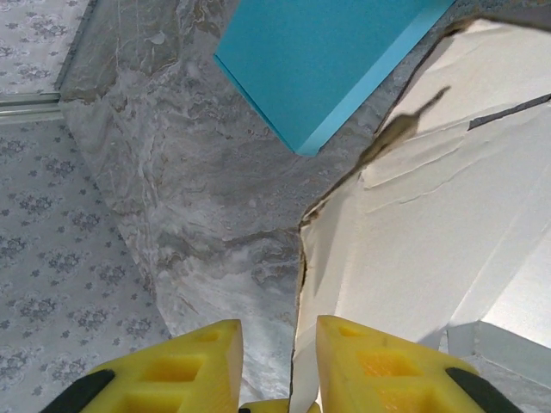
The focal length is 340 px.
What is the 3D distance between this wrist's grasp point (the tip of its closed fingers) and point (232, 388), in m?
0.021

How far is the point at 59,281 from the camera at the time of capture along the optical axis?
0.588 meters

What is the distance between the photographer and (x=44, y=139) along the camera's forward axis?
64.8 cm

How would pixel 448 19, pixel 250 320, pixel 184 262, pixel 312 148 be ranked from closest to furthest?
pixel 448 19
pixel 312 148
pixel 250 320
pixel 184 262

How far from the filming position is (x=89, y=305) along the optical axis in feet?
1.988

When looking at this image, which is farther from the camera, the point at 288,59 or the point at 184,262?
the point at 184,262

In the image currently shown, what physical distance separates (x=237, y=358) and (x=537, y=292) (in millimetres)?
264

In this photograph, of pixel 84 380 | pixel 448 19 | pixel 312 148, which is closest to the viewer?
pixel 84 380

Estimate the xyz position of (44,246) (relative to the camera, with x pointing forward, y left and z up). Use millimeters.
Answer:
(590, 412, -70)

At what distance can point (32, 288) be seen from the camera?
56.0cm

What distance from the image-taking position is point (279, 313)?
0.435 meters

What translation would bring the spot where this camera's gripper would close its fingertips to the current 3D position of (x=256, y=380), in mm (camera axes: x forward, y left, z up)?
(422, 33, -233)

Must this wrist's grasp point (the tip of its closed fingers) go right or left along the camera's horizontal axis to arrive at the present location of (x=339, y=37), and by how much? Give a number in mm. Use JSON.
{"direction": "right", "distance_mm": 46}

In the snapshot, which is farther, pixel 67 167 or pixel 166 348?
pixel 67 167

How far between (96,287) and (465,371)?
0.684 metres

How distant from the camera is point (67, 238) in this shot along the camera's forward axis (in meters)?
0.619

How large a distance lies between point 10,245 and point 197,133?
40.5cm

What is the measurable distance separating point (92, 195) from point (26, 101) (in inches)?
8.14

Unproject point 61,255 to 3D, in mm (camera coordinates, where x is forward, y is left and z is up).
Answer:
(604, 390, -87)

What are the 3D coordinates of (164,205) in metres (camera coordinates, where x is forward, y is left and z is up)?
(0.520, 0.174, 0.003)

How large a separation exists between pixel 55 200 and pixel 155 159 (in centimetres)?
27.7

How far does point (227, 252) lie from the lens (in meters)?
0.460

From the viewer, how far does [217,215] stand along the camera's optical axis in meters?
0.449

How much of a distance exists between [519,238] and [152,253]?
52.8cm

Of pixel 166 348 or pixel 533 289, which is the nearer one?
pixel 166 348

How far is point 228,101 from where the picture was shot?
1.232 ft

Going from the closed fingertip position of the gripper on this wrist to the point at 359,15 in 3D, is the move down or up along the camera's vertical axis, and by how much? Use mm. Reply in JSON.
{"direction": "up", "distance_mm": 171}
